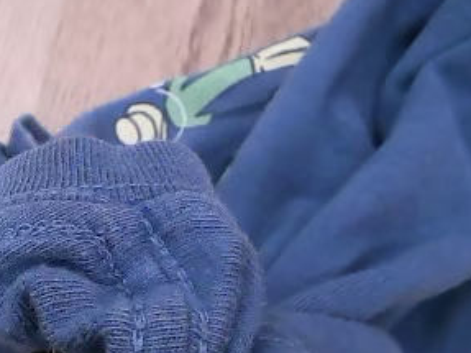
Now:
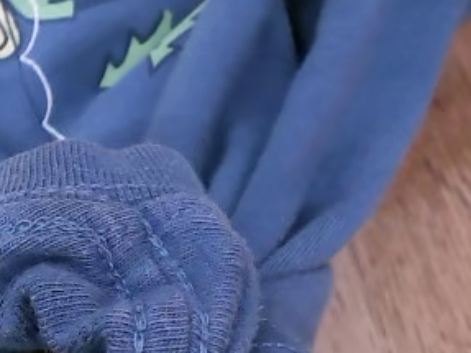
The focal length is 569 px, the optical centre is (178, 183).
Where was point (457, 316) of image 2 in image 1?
out of view
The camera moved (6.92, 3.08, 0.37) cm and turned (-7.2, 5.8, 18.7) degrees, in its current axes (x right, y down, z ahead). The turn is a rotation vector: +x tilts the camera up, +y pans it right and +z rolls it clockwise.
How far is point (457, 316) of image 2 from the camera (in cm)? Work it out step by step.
In image 1: out of view, so can't triangulate
Depth: about 19.7 cm
